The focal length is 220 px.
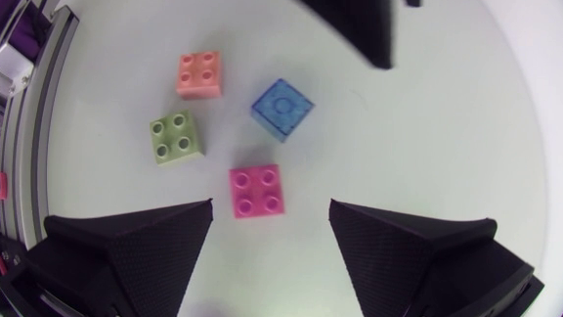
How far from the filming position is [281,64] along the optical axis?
0.171m

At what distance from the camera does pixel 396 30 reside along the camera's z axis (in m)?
0.197

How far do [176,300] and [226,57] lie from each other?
0.566ft

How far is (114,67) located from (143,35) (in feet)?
0.136

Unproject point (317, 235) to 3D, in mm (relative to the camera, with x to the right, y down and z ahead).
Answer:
(26, 55, 152)

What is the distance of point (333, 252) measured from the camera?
151mm

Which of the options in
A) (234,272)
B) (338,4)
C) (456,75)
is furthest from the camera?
(456,75)

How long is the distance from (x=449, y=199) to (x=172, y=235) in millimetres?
227

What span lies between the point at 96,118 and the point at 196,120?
102 mm

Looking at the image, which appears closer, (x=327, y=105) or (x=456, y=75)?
(x=327, y=105)

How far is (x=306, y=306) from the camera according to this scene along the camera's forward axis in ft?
0.466

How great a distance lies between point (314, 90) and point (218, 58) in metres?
0.078

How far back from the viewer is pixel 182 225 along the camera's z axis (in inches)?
3.18

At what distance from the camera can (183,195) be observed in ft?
0.478

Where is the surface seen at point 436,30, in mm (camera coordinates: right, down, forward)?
(215, -170, 212)

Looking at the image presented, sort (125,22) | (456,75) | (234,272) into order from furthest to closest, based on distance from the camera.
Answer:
1. (456,75)
2. (125,22)
3. (234,272)

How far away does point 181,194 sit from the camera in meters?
0.146

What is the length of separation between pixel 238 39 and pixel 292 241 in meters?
0.168

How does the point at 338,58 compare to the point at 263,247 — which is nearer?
the point at 263,247

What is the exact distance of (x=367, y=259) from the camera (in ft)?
0.245

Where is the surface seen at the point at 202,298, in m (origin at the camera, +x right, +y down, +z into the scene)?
(-0.057, 0.105, 0.134)

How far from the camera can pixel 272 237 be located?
0.487ft

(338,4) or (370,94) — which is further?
(370,94)
